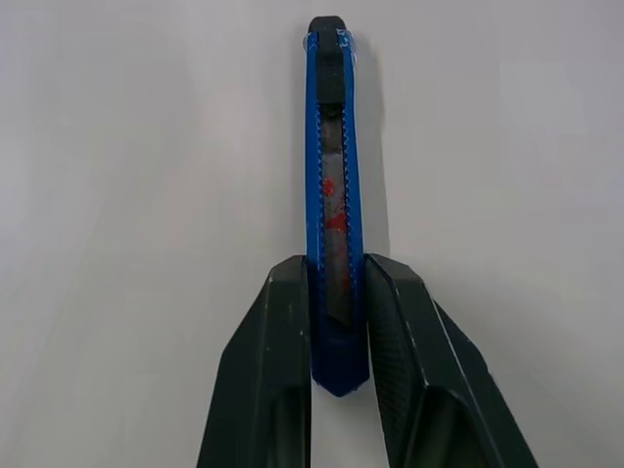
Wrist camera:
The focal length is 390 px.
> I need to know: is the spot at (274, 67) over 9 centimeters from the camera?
Yes
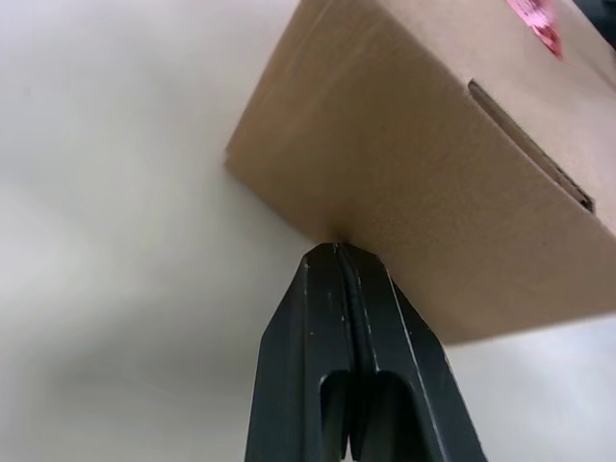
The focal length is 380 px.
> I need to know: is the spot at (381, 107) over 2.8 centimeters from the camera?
Yes
